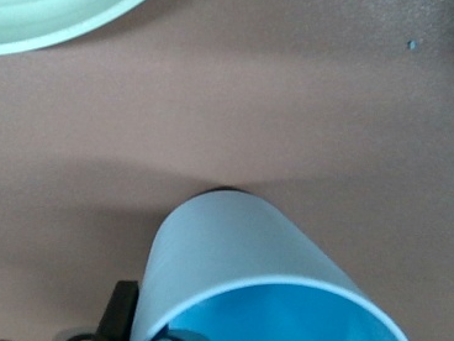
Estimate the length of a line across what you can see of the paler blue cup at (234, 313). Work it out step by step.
True span: about 6.4 cm
Opposite edges: (136, 313), (385, 313)
Span in pixels = 385 - 136 = 249 px
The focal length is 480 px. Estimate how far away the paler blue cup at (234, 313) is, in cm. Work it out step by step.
Depth = focal length * true span / span in pixels = 480 * 6.4 / 249 = 12.3 cm
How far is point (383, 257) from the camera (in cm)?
19.3
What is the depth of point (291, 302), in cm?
18.7
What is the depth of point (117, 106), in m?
0.178
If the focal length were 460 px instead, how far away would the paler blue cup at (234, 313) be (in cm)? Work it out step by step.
Depth = focal length * true span / span in pixels = 460 * 6.4 / 249 = 11.8 cm
